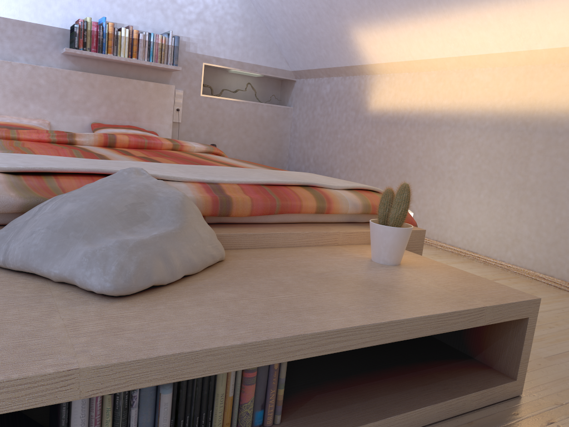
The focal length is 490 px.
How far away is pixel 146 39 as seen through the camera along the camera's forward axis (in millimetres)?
4034

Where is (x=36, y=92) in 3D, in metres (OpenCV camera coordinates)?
(-1.90, -0.93, 3.79)

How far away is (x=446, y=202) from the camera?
3.44 m

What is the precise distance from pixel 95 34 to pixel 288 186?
2742 millimetres

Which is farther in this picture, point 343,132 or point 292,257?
point 343,132

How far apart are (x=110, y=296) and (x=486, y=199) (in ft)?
8.84

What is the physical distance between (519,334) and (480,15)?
2.19 meters

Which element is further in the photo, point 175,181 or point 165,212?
point 175,181

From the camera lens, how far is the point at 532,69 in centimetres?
291

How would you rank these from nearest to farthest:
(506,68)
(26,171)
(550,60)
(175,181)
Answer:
(26,171) → (175,181) → (550,60) → (506,68)

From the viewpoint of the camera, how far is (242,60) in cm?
472

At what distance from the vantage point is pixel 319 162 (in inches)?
186

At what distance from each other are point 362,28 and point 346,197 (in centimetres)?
228

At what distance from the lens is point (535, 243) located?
289 cm

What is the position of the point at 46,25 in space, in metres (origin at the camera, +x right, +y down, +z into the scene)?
(-1.85, -1.46, 3.82)

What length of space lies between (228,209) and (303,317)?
0.66 meters

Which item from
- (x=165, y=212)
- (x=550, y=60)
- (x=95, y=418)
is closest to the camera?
(x=95, y=418)

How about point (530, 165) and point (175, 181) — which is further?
point (530, 165)

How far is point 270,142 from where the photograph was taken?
5.06 metres

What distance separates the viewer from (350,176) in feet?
14.2

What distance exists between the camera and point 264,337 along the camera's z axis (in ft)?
3.11

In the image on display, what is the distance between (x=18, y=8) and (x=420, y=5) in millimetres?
2938

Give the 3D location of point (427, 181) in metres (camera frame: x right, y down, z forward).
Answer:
(1.04, -0.23, 3.59)
